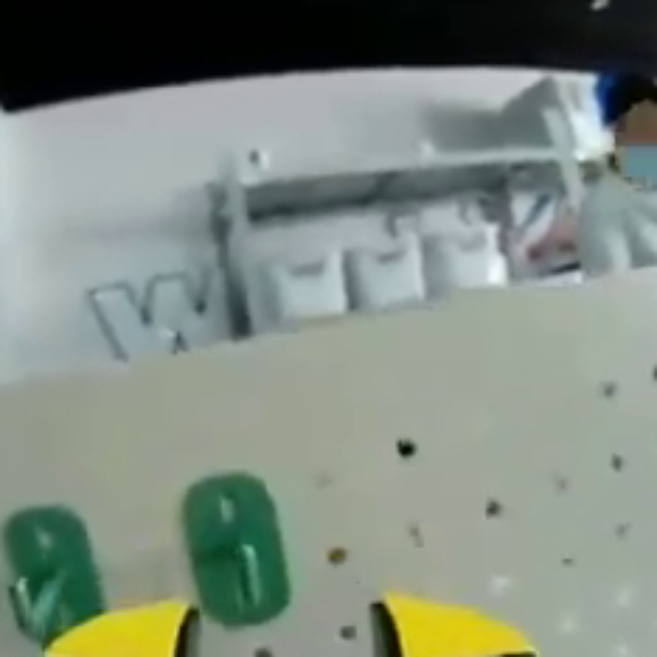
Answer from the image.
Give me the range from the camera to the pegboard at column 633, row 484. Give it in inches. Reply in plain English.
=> From the lens, the pegboard at column 633, row 484 is about 7.0 in away.
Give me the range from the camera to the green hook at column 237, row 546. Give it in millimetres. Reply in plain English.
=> The camera is separated from the green hook at column 237, row 546 by 155 mm.
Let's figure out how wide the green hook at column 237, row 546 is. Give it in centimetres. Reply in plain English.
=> Measured across, the green hook at column 237, row 546 comes to 2.6 cm.
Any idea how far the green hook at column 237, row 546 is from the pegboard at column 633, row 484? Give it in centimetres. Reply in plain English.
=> The distance of the green hook at column 237, row 546 from the pegboard at column 633, row 484 is about 13.8 cm.
